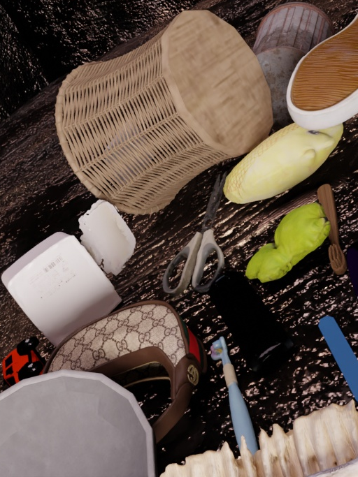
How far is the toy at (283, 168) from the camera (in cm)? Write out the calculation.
Edges: (228, 200), (341, 124)
True size parallel to the image plane: about 16.3 cm
Apparent size = sqrt((341 - 228)^2 + (200 - 124)^2) = 136 px
Focal length: about 640 px
Depth = focal length * true size / apparent size = 640 * 16.3 / 136 = 76.7 cm
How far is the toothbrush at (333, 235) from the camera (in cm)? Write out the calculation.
Edges: (323, 184), (340, 275)
True size parallel to the image plane: about 9.1 cm
Apparent size = sqrt((340 - 323)^2 + (275 - 184)^2) = 93 px
Depth = focal length * true size / apparent size = 640 * 9.1 / 93 = 62.6 cm
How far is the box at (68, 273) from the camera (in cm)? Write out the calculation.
Edges: (24, 313), (133, 234)
True size parallel to the image plane: about 15.9 cm
Apparent size = sqrt((133 - 24)^2 + (313 - 234)^2) = 135 px
Depth = focal length * true size / apparent size = 640 * 15.9 / 135 = 75.4 cm
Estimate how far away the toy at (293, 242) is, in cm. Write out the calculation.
Edges: (246, 276), (324, 212)
True size parallel to the image plane: about 9.6 cm
Apparent size = sqrt((324 - 246)^2 + (276 - 212)^2) = 101 px
Depth = focal length * true size / apparent size = 640 * 9.6 / 101 = 60.8 cm
